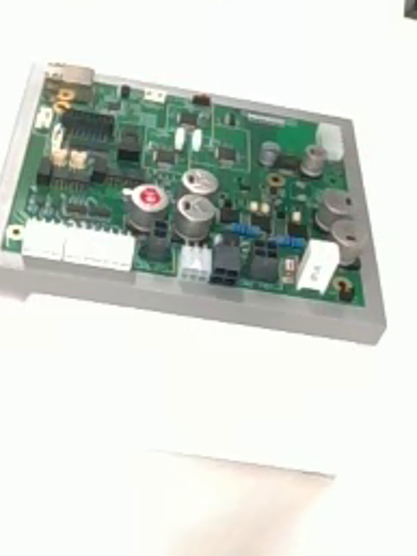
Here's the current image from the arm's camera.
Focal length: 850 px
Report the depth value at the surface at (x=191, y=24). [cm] ~83 centimetres.
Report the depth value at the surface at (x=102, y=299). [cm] ~39 centimetres.
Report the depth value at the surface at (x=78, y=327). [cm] ~43 centimetres.
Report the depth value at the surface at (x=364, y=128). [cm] ~78 centimetres.
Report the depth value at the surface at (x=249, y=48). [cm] ~83 centimetres.
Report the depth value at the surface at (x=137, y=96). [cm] ~49 centimetres.
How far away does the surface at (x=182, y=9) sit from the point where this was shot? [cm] ~85 centimetres.
